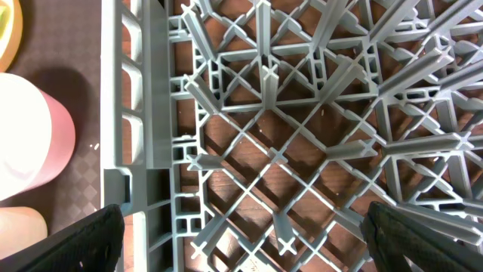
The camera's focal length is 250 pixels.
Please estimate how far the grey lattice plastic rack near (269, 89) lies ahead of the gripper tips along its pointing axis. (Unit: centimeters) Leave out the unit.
10.8
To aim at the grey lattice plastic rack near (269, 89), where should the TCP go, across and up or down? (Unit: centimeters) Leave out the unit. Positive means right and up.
+2.2, +2.6
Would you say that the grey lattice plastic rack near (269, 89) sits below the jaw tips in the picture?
no
